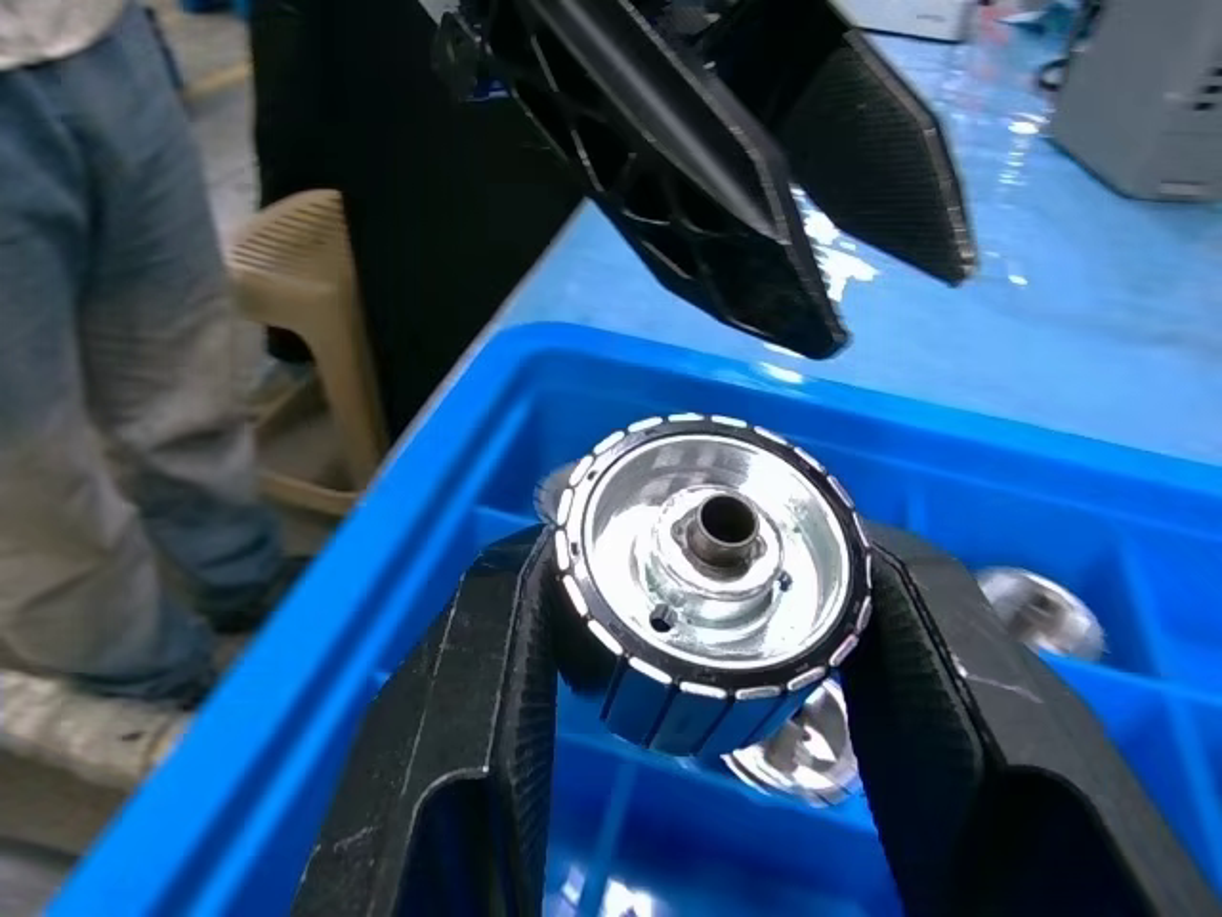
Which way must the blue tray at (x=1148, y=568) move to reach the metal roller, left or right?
left

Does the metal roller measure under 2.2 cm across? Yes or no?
No.

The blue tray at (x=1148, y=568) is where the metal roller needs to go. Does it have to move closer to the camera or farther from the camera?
farther

